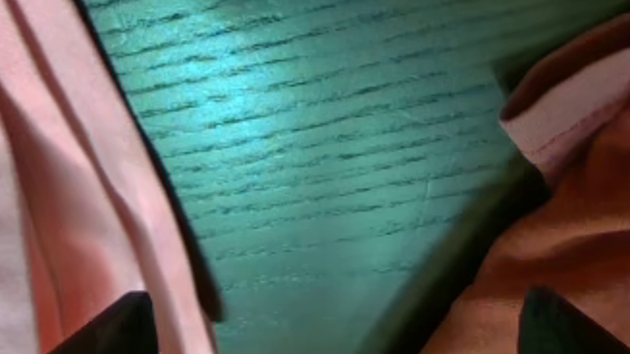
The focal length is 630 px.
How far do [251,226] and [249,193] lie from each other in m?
0.01

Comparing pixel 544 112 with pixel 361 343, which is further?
pixel 361 343

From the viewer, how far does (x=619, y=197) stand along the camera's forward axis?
12.4 cm

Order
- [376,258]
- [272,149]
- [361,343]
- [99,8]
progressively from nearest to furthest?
[99,8] < [272,149] < [376,258] < [361,343]

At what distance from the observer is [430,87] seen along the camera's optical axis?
128 mm

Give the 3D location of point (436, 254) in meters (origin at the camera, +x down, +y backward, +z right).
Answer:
(0.019, -0.160, 0.031)

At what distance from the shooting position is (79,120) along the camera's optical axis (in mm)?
129

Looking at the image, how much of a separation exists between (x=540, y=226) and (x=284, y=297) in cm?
7.0

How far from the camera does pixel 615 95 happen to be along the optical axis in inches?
4.78

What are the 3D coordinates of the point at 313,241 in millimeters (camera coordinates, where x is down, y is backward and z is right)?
(16, -157, 0)

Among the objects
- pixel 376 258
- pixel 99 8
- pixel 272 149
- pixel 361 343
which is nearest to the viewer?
pixel 99 8

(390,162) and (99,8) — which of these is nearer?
(99,8)

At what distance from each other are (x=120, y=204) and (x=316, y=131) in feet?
0.16

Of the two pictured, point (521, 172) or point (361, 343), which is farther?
point (361, 343)

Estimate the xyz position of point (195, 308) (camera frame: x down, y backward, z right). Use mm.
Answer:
(34, -170, -31)

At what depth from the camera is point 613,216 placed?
123 millimetres

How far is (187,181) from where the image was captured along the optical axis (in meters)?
0.14

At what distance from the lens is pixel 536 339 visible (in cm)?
8.9

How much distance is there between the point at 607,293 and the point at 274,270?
3.09 inches

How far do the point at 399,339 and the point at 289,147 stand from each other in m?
0.07

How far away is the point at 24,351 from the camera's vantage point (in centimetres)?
14.6

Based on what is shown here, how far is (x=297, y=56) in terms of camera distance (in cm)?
12.4

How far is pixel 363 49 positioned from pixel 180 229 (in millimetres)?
65
